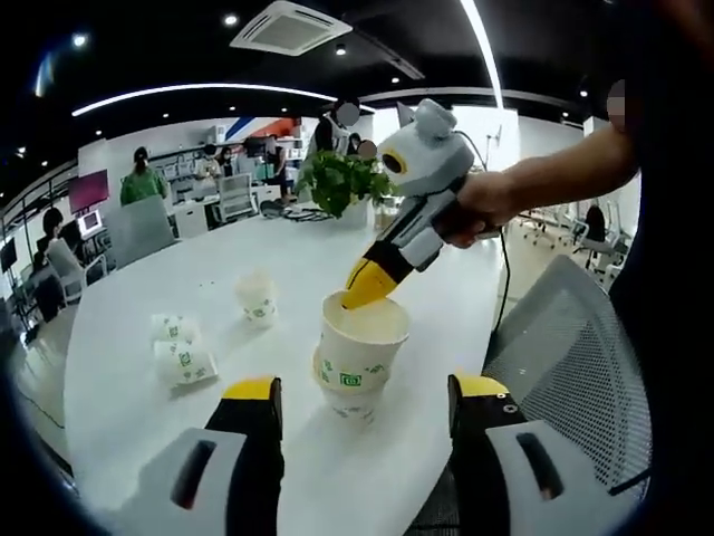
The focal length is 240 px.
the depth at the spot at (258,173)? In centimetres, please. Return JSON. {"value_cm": 361.8}
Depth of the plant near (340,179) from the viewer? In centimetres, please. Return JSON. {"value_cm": 75.5}
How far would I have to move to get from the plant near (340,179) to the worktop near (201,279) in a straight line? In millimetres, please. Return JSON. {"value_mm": 539}
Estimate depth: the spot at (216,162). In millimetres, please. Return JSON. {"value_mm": 3425}
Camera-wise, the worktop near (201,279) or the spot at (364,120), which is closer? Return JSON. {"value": "worktop near (201,279)"}
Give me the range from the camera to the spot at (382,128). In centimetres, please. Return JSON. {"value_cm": 550.0}
